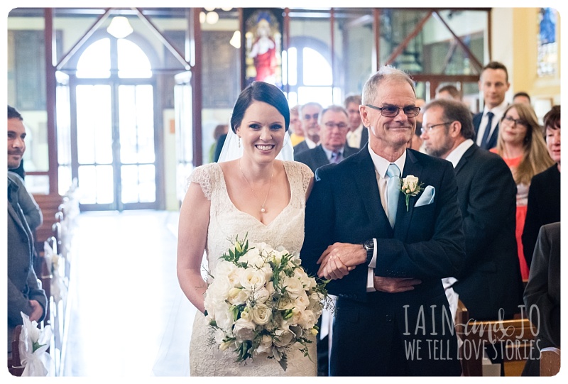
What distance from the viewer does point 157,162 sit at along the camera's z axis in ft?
48.1

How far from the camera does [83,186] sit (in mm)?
13938

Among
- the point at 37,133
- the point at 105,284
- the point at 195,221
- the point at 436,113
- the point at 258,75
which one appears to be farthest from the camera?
the point at 37,133

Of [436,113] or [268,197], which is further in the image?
[436,113]

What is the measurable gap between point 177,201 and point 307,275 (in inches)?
478

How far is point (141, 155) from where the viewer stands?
14.5 m

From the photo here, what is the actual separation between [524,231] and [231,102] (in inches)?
436

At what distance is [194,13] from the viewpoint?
10586mm

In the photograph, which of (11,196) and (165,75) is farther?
(165,75)

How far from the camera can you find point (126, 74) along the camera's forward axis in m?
13.8

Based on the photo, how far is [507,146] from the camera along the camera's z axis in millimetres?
4859

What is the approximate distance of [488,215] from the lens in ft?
12.0

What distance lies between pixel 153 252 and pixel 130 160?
4.71m

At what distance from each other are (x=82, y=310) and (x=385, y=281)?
4.56 m

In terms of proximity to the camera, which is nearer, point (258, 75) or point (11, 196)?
point (11, 196)

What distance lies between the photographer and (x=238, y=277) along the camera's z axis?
2.43 m

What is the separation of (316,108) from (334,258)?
3.31 metres

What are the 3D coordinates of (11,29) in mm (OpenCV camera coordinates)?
(-5563, -3313, 14477)

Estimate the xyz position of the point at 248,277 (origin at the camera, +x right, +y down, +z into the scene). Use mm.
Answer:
(-120, 292, 2416)

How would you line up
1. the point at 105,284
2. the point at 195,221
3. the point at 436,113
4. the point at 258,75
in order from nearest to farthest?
1. the point at 195,221
2. the point at 436,113
3. the point at 105,284
4. the point at 258,75

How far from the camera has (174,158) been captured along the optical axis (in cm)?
1481

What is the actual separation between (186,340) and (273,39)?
19.7 feet

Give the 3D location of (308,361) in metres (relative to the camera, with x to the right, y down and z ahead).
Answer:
(0.10, 0.68, 2.83)
